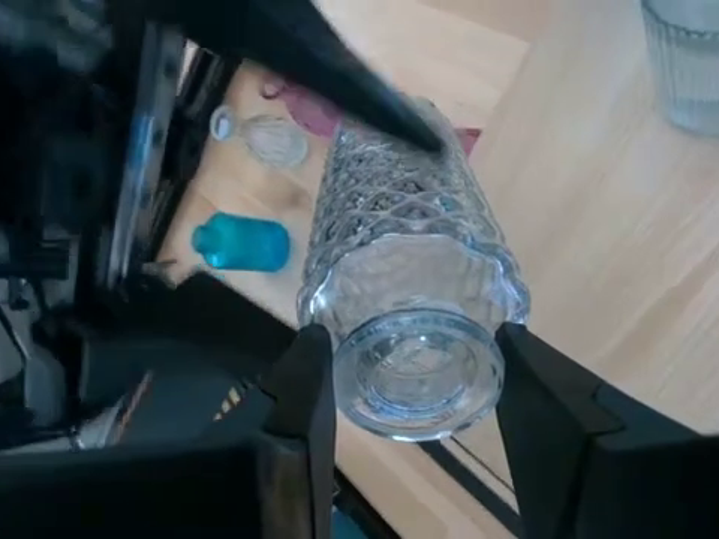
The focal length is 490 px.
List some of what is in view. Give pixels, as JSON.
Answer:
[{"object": "clear diamond-cut vase", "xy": [406, 241]}]

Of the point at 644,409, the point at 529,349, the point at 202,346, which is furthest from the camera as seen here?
the point at 202,346

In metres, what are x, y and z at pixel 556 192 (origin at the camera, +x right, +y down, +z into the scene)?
(0.115, -0.045, 0.281)

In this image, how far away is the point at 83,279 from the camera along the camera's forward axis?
144 mm

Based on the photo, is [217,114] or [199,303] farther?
[217,114]

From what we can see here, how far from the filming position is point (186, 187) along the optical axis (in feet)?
2.339

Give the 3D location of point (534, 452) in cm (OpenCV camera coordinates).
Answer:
(2.7, 2.9, 7.6)

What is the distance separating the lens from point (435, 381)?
104mm

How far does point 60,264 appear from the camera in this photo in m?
0.141

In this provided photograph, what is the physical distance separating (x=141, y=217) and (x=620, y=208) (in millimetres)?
237

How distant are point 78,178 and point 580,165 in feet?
0.816

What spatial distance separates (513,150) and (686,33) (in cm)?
13.8

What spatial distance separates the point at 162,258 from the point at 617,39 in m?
0.657

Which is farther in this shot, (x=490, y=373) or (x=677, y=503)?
(x=490, y=373)

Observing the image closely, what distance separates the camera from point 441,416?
10.5 cm

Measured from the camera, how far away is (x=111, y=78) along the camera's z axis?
0.131m

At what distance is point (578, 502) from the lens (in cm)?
6.2

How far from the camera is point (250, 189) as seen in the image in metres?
0.633
